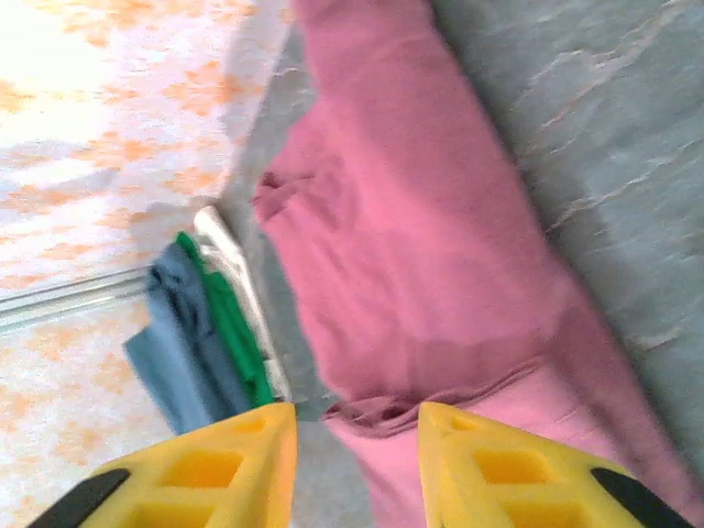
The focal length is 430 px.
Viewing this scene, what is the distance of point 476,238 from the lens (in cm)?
12.4

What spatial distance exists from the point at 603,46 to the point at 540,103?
22mm

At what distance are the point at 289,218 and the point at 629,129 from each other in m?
0.20

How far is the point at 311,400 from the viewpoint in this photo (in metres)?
0.37

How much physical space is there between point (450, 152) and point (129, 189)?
0.36m

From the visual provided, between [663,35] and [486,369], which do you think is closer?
[663,35]

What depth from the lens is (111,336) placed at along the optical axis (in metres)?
0.61

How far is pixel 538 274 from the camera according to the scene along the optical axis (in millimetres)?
119

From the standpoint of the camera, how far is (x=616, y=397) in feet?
0.38

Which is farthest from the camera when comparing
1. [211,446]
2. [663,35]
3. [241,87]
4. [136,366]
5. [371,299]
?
[136,366]

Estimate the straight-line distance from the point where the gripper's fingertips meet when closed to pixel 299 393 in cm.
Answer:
32.3

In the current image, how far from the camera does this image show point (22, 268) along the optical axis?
487 mm

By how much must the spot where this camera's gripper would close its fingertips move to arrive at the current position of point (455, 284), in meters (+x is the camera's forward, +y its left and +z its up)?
(0.036, -0.030, 0.028)

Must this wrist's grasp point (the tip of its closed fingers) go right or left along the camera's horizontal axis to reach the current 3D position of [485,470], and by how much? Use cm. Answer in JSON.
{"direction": "right", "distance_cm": 2.1}

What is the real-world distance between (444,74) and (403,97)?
0.048 feet

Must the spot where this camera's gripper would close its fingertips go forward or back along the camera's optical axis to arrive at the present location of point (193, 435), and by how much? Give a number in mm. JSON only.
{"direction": "back", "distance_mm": 18}

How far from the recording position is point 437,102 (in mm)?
131

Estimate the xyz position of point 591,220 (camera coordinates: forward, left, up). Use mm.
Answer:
(123, -68, 12)

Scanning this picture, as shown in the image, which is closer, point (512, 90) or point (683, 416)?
point (683, 416)

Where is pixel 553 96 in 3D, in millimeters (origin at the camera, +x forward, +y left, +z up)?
(124, -57, 48)

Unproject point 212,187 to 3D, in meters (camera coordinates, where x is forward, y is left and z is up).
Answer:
(0.450, 0.151, 0.076)

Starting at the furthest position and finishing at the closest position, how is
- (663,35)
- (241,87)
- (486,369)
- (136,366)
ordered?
(136,366)
(241,87)
(486,369)
(663,35)

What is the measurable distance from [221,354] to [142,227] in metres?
0.20

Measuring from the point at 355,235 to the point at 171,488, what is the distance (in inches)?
6.64

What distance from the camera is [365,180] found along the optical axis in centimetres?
14.2

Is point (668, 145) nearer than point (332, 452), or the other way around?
point (668, 145)

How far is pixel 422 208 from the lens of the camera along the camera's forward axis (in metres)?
0.13
